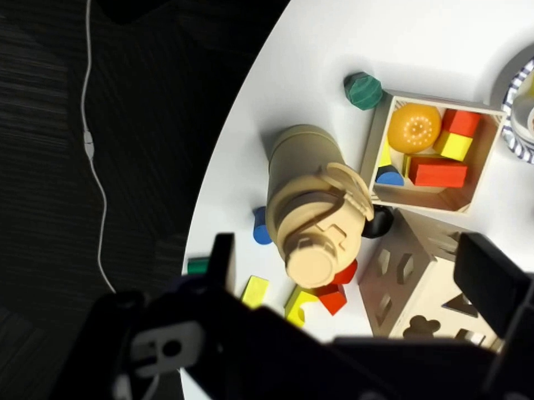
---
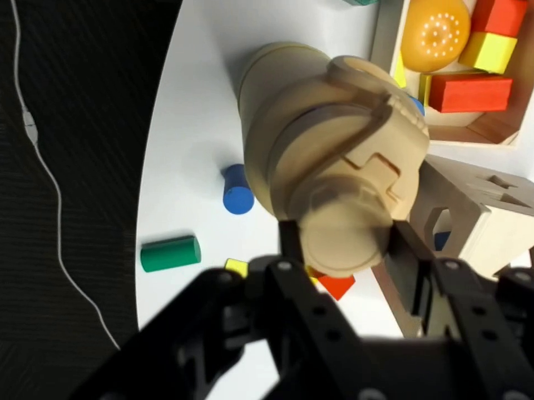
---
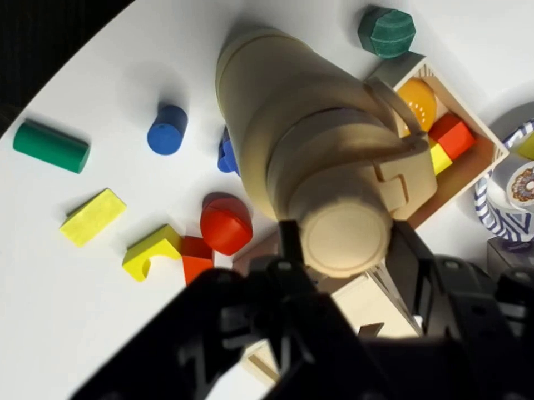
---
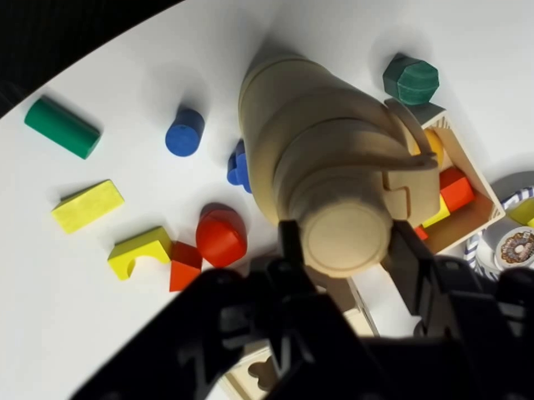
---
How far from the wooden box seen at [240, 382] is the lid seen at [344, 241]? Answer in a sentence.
They're about 0.28 metres apart.
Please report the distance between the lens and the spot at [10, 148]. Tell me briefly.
Close to 0.42 metres.
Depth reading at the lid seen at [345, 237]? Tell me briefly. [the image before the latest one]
Estimated at 0.16 metres.
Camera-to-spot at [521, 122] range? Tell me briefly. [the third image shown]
Approximately 0.44 metres.
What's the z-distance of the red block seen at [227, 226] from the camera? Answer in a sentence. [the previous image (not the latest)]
It's 0.42 metres away.
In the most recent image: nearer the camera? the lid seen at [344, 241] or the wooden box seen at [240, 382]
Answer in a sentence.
The lid is in front.
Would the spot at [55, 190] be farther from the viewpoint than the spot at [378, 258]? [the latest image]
Yep
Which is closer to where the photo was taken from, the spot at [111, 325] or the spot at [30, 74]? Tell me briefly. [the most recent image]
The spot at [111, 325], by the look of it.
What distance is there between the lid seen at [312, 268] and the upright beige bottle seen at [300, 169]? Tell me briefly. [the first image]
Looks like 0.10 metres.
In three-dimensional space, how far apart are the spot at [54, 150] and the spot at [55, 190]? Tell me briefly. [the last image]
Just about 0.04 metres.
